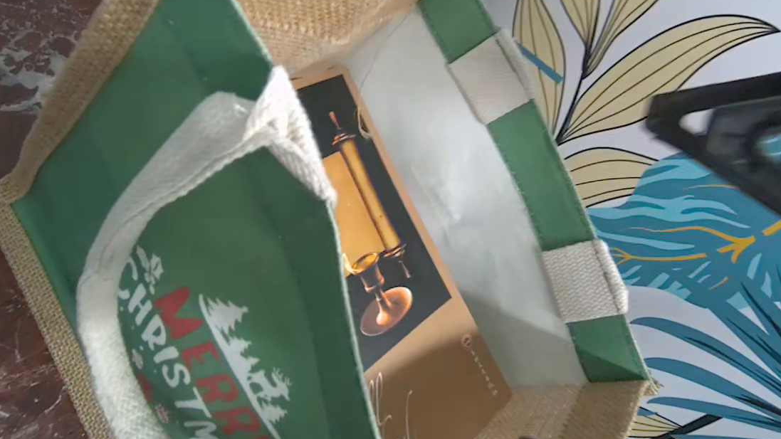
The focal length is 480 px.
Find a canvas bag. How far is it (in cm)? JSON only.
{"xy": [163, 191], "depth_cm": 14.4}
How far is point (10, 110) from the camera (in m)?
0.301
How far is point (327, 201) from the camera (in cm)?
12.8
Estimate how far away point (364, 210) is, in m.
0.269
